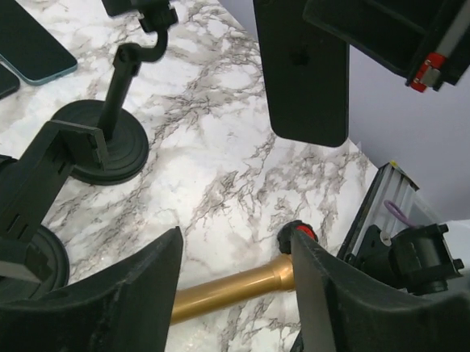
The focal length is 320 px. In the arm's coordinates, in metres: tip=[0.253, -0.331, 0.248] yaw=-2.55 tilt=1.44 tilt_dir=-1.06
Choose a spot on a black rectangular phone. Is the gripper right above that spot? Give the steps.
Black rectangular phone: pixel (24, 44)
Spot straight below the gripper: (132, 319)
Error right in the picture ≈ -0.188 m
Error up in the picture ≈ 0.295 m
Picture right, in the arm's axes = (cos(yaw), sin(yaw)) = (cos(-2.55), sin(-2.55)) = (-0.830, -0.558)
Picture up, in the arm's axes = (-sin(yaw), cos(yaw)) = (0.558, -0.830)
Move = error right * picture right + error up * picture up = -0.188 * (-0.830, -0.558) + 0.295 * (0.558, -0.830) = (0.321, -0.140) m
Goal = tip + move = (0.253, -0.331) + (0.321, -0.140) = (0.574, -0.471) m
Length of the move = sqrt(0.321^2 + (-0.140)^2) = 0.350 m
Lined up (within 0.02 m)? 0.350 >= 0.02, so no
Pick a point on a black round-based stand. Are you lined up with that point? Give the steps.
Black round-based stand: pixel (128, 145)
Spot straight below the gripper: (132, 319)
Error right in the picture ≈ -0.046 m
Error up in the picture ≈ 0.196 m
Picture right, in the arm's axes = (cos(yaw), sin(yaw)) = (cos(-2.55), sin(-2.55)) = (-0.830, -0.558)
Picture up, in the arm's axes = (-sin(yaw), cos(yaw)) = (0.558, -0.830)
Move = error right * picture right + error up * picture up = -0.046 * (-0.830, -0.558) + 0.196 * (0.558, -0.830) = (0.148, -0.137) m
Goal = tip + move = (0.253, -0.331) + (0.148, -0.137) = (0.401, -0.468) m
Length of the move = sqrt(0.148^2 + (-0.137)^2) = 0.202 m
Lined up (within 0.02 m)? 0.202 >= 0.02, so no
